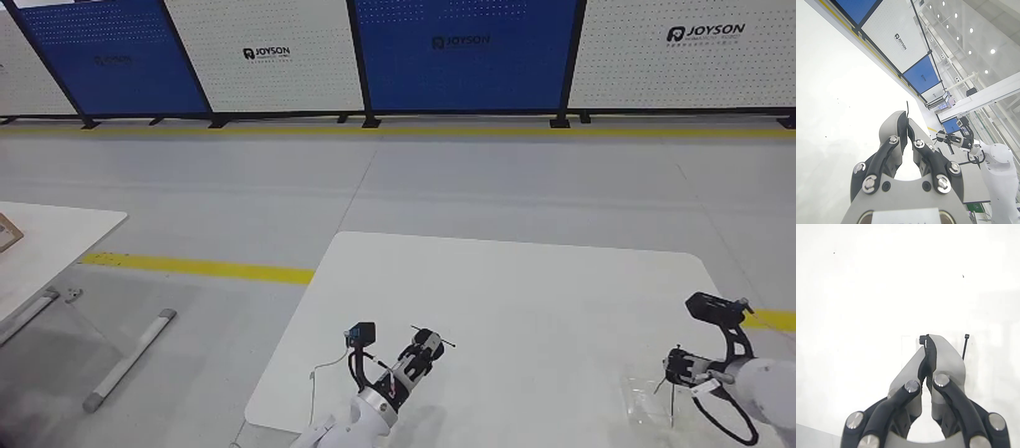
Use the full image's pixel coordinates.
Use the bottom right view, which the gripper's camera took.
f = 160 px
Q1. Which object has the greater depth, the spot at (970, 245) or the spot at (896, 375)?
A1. The spot at (896, 375) is farther.

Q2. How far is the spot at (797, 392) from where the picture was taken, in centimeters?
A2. The spot at (797, 392) sits about 36.5 centimeters away.

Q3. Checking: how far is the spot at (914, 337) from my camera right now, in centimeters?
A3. That's 22.9 centimeters.

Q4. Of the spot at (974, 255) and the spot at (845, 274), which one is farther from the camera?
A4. The spot at (845, 274), it's more distant.

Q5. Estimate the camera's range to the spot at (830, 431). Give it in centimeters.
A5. Looks like 31.9 centimeters.

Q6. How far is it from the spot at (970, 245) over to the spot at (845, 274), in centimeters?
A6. It comes to 21.7 centimeters.

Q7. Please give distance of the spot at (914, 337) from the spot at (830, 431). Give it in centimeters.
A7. 28.0 centimeters

